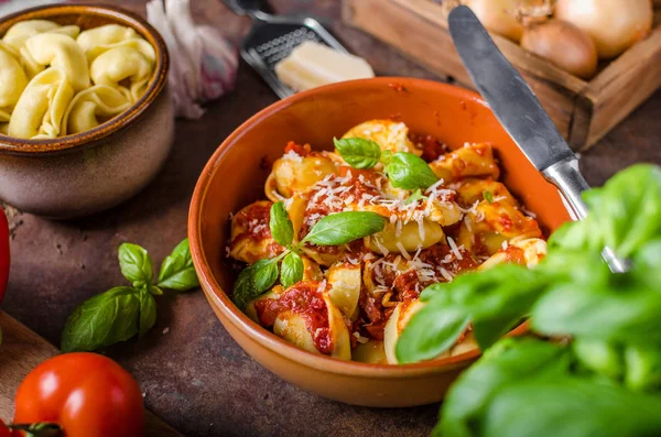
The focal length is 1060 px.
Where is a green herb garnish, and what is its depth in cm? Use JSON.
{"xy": [128, 301], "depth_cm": 55.1}
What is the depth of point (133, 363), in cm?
54.4
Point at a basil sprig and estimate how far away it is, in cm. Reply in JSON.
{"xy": [292, 251], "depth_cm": 51.2}
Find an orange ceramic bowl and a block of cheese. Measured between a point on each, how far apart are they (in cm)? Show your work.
Orange ceramic bowl: at (317, 130), depth ≈ 59.1 cm
Block of cheese: at (320, 67), depth ≈ 67.7 cm
Difference in the image plane ≈ 4.7 cm
Depth difference = 67.7 - 59.1 = 8.6 cm
Straight-line distance = sqrt(difference in the image plane^2 + depth difference^2) = sqrt(4.7^2 + 8.6^2) = 9.8 cm
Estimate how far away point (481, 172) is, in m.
0.56
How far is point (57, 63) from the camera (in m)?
0.58
